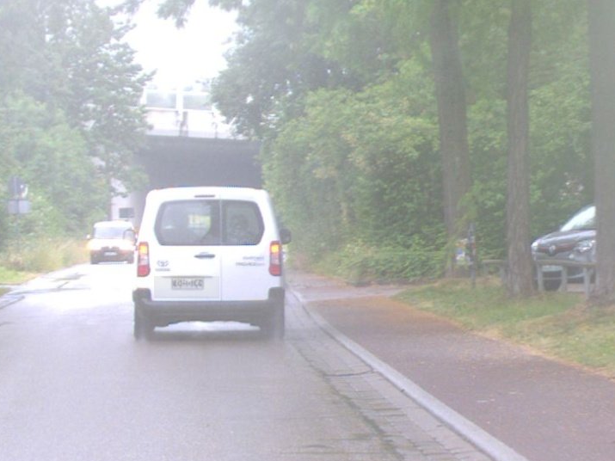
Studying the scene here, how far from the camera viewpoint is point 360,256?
221 feet

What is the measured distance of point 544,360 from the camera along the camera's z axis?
2710 cm

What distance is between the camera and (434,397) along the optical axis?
2344 cm

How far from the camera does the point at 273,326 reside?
34.4 metres

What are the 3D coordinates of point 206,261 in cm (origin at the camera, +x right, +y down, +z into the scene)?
(-115, 36, 3394)

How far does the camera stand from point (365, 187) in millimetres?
69710

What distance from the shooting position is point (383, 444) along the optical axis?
18.8 metres

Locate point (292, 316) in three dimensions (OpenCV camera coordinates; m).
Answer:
(-0.17, 0.99, 33.99)

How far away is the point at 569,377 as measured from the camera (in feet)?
81.0

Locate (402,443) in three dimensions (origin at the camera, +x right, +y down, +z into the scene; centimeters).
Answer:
(61, 135, 1874)

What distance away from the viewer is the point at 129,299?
33.9m

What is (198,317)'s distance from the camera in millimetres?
34745
